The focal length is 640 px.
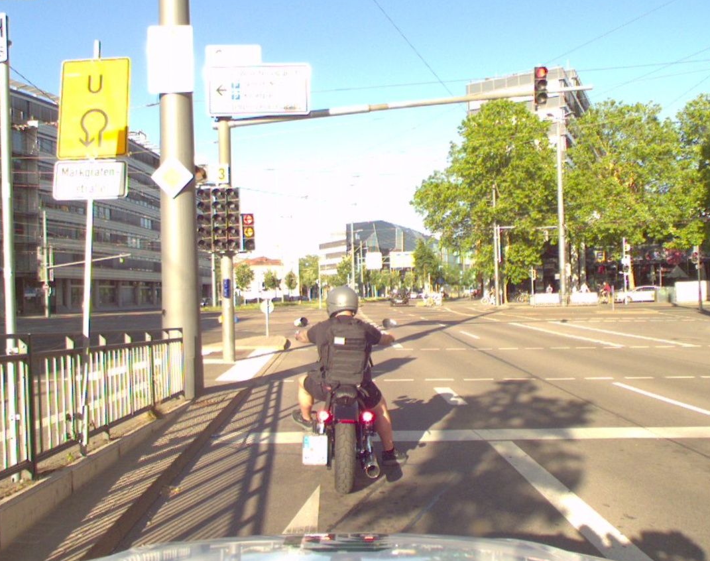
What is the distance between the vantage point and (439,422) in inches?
295

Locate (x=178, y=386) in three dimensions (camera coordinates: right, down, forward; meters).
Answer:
(-2.35, 1.39, 8.39)

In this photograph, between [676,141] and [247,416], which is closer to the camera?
[247,416]

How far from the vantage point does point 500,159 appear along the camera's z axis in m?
61.9

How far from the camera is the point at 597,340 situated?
1927cm

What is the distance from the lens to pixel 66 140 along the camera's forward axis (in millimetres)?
5410

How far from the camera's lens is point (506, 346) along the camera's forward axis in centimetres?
1760

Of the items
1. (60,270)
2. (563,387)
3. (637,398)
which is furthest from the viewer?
(60,270)

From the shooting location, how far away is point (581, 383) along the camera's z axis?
10.5 metres

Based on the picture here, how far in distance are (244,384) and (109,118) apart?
570 cm

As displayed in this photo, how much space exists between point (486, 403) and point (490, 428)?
160 cm

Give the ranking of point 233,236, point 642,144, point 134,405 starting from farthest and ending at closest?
point 642,144 → point 233,236 → point 134,405

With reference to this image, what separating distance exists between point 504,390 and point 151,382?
17.6 feet

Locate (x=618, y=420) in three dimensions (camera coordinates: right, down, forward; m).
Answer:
(3.04, 1.61, 7.60)

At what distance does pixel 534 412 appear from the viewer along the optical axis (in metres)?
8.14

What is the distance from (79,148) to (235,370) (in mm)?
7660

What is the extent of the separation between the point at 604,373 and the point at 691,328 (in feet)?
46.3

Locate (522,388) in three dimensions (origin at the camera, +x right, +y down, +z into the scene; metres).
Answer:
(2.53, 1.65, 9.97)

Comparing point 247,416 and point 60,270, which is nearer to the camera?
point 247,416

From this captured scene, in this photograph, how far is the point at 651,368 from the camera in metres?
12.5

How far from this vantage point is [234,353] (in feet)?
46.3

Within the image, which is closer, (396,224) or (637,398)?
(637,398)

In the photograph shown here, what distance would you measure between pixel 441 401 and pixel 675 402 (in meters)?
3.10
